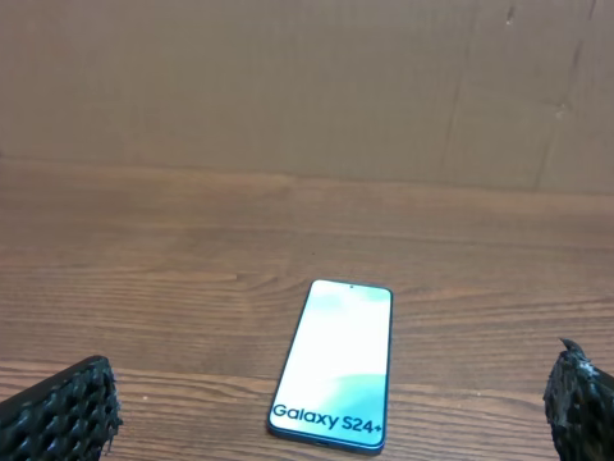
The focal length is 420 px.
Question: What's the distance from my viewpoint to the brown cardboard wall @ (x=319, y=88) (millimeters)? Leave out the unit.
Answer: 557

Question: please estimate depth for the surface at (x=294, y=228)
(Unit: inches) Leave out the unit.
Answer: 19.1

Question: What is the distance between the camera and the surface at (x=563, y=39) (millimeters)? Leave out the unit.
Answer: 511

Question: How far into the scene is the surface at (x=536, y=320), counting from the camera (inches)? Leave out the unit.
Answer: 14.1

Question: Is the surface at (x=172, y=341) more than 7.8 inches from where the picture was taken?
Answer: yes

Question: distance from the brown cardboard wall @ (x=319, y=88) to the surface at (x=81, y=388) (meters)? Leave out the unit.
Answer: 0.531

